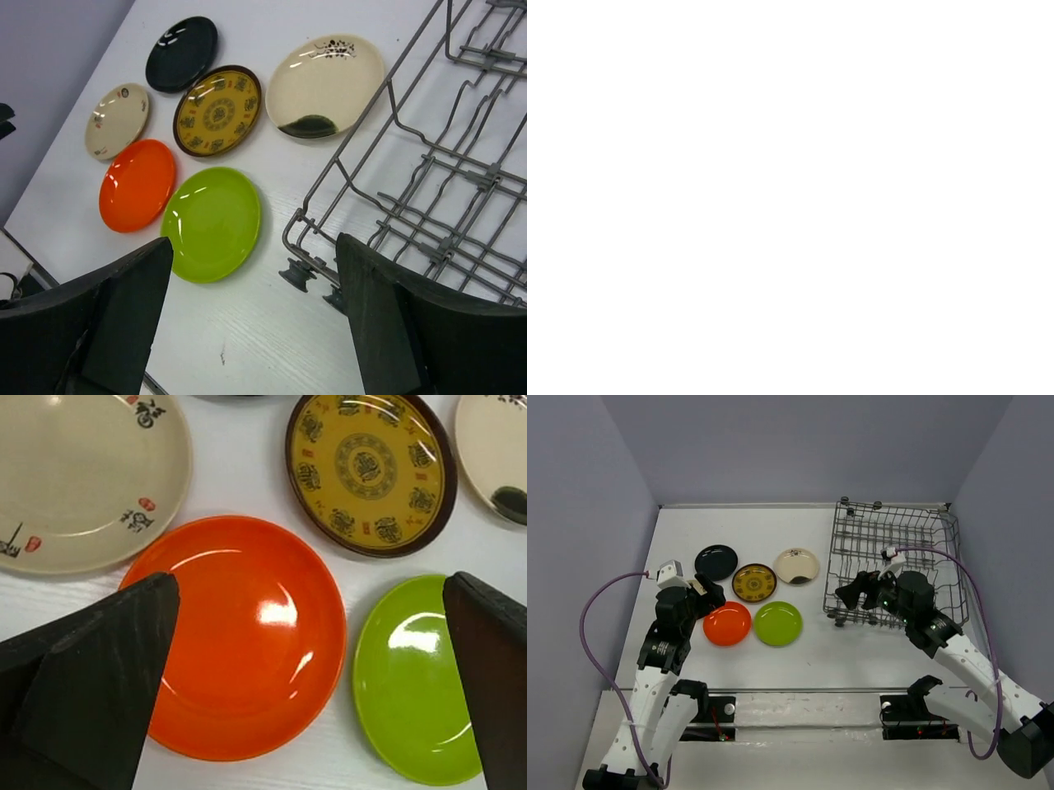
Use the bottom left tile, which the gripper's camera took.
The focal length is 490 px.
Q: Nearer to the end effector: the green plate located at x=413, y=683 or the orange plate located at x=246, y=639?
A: the orange plate
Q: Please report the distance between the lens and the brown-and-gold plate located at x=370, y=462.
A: 38 centimetres
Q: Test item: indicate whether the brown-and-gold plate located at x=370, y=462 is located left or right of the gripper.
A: right
